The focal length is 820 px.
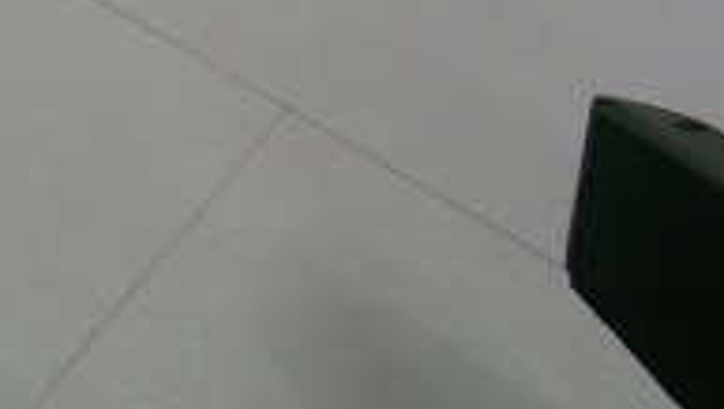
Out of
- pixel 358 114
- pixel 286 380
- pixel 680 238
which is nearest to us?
pixel 680 238

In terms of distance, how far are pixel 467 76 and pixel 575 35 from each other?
26 mm

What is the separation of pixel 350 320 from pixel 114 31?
0.08 meters

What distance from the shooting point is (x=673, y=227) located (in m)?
0.09

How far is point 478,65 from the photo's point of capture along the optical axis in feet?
0.59

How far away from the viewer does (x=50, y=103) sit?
0.17 metres

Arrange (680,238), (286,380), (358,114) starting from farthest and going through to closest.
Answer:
(358,114)
(286,380)
(680,238)

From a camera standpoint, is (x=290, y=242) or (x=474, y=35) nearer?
(x=290, y=242)

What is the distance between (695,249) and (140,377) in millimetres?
95

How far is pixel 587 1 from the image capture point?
0.19 meters

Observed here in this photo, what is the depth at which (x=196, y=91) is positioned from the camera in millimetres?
171

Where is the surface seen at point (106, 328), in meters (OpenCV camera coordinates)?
(-0.047, 0.023, 0.148)

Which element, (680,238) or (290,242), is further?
(290,242)

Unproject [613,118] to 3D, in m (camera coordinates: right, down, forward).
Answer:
(0.027, -0.010, 0.097)

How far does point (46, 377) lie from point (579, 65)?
124 millimetres

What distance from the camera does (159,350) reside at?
0.15 meters

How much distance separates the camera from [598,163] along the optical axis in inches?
3.95

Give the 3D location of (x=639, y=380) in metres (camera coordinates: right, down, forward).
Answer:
(0.045, 0.029, 0.152)

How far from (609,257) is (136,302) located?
3.39 inches

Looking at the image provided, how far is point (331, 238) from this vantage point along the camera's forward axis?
15.9 centimetres

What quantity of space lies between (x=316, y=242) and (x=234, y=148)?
0.086 feet

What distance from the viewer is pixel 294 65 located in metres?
0.18
